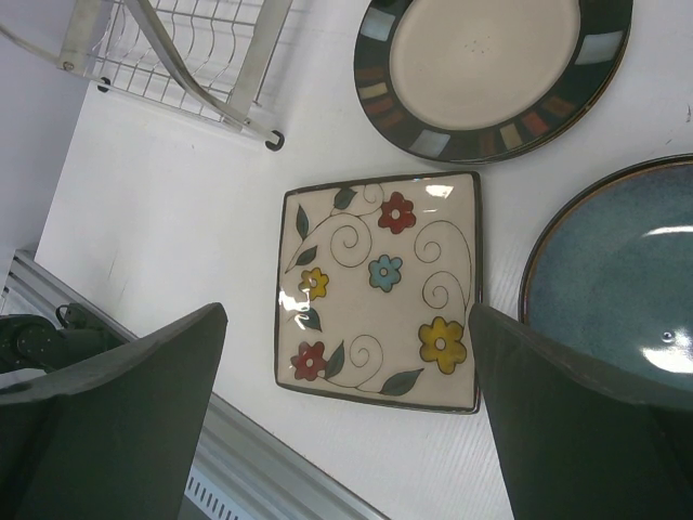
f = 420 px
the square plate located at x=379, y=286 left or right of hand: right
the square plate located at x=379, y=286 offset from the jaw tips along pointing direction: 17 centimeters
